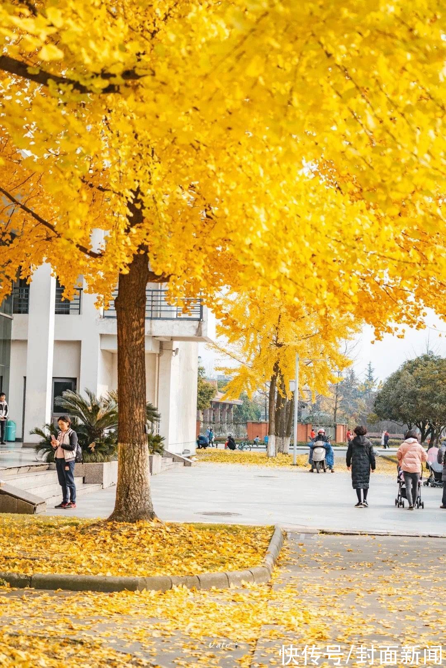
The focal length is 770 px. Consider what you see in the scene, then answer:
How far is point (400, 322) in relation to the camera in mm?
11492

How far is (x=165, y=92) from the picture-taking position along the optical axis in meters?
4.45

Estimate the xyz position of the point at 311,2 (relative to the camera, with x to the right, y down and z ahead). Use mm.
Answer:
(429, -1603, 3703)

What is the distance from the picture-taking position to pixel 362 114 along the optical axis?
4.42 m

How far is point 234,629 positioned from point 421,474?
449 inches

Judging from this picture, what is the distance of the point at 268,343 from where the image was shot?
37.8 metres

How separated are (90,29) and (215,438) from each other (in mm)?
66567

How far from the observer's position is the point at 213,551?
31.1 ft

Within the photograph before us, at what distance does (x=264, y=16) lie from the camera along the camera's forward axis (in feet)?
12.2

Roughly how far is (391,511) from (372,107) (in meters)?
13.1

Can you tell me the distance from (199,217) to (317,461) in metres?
22.0

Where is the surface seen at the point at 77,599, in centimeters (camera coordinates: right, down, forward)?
(-134, 244, 704)

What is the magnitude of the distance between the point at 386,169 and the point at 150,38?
13.5ft

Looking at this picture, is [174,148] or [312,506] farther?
[312,506]

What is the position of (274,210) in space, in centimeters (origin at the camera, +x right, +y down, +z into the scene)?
(37, -90, 559)

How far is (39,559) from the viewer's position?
8.51 meters

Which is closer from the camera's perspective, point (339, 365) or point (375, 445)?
point (339, 365)

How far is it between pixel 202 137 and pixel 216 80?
130cm

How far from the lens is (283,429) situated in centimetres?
4356

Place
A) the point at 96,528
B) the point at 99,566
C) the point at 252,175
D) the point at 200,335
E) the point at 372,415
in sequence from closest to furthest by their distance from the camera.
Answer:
1. the point at 252,175
2. the point at 99,566
3. the point at 96,528
4. the point at 200,335
5. the point at 372,415

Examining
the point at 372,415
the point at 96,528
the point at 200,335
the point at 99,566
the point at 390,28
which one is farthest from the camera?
the point at 372,415

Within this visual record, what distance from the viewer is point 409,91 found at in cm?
452

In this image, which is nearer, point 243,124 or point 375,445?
point 243,124
